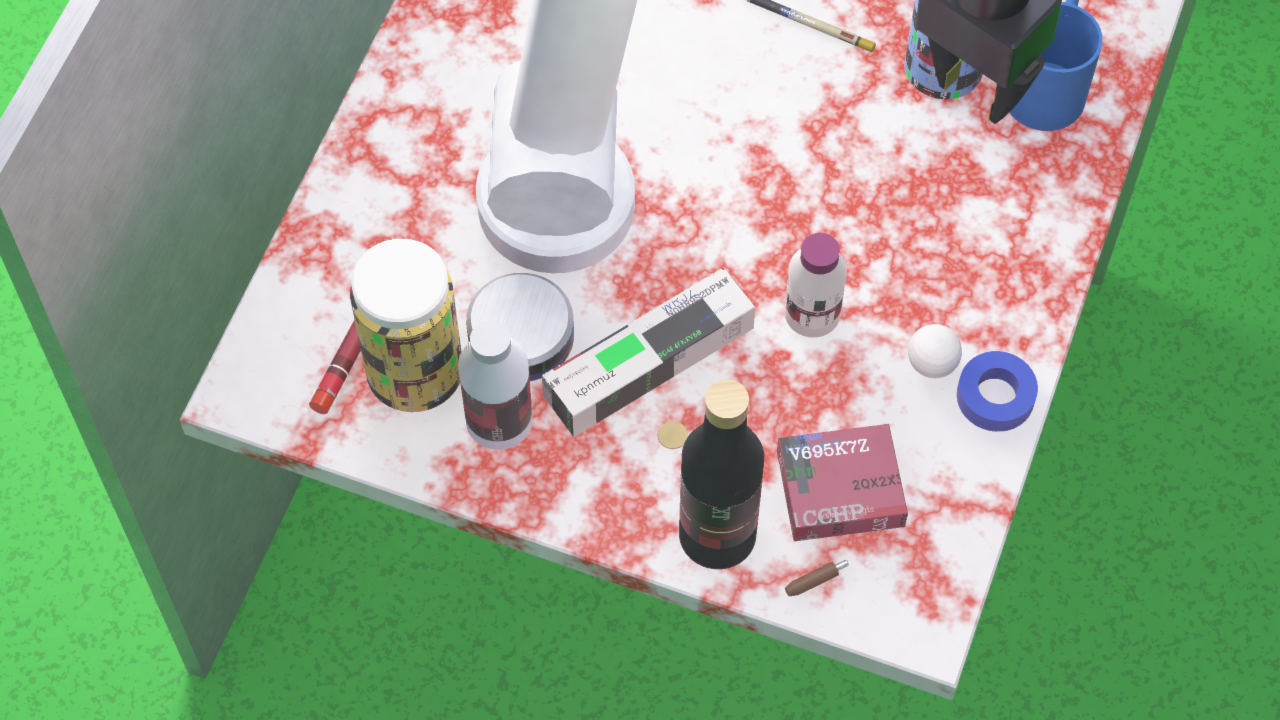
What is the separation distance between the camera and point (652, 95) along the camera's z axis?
212.0 centimetres

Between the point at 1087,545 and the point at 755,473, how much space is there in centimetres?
91.2

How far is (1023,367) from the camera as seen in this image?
197.9cm

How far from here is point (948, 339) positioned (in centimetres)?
196.5

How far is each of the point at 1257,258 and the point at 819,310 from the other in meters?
0.97

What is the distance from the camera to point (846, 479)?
1926 mm

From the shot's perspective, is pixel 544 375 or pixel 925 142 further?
pixel 925 142

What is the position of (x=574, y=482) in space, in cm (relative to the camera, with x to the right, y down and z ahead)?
(-5.1, 9.5, 195.3)

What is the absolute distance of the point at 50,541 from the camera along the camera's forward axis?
261.9cm

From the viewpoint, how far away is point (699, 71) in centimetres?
213.2

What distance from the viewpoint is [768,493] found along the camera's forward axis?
1949mm

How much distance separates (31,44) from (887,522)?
1421 mm

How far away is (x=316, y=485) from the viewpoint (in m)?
2.65

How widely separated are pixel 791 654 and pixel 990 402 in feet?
2.18

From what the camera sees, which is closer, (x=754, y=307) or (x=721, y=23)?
(x=754, y=307)

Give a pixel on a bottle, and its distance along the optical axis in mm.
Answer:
(815, 286), 1946 mm

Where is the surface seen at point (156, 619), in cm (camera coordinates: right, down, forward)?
(-49.7, 26.7, 257.9)

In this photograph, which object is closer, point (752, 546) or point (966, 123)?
point (752, 546)
